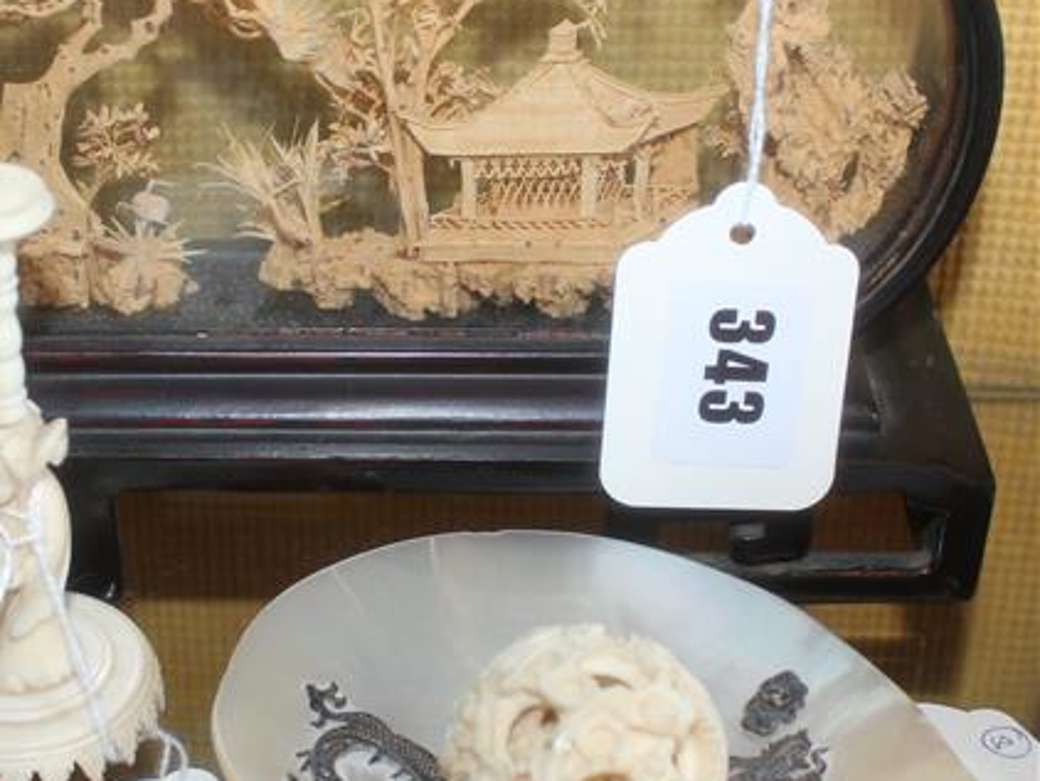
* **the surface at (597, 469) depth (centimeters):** 54.3
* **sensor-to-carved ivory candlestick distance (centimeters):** 50.2
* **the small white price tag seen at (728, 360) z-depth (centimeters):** 52.6
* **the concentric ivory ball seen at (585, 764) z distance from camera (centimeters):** 47.0
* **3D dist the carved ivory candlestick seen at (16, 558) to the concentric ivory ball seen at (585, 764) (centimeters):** 9.8
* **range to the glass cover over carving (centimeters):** 54.3
